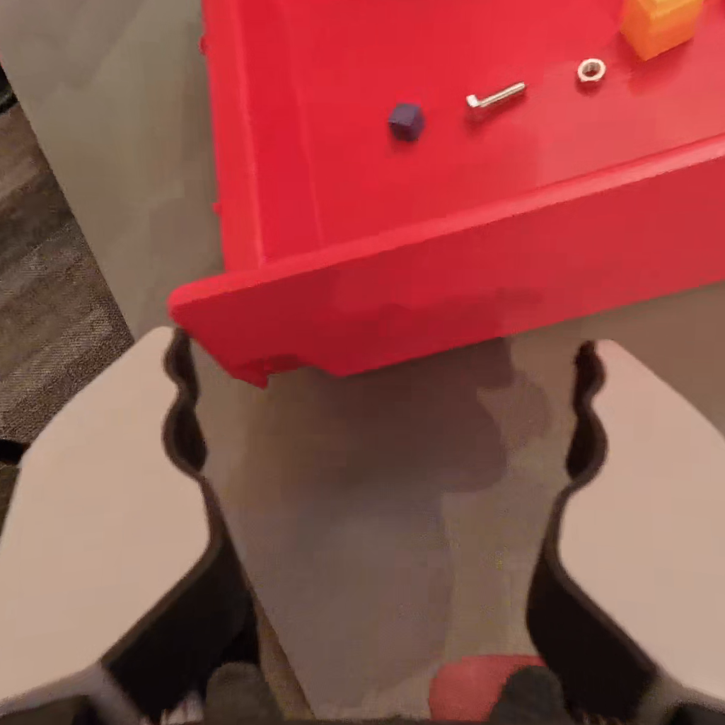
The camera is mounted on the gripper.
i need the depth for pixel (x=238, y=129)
Approx. 20.3 cm
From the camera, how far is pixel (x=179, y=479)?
Approx. 8.4 cm
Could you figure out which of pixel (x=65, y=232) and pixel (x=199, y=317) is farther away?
Pixel (x=65, y=232)
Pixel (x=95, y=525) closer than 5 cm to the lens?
No
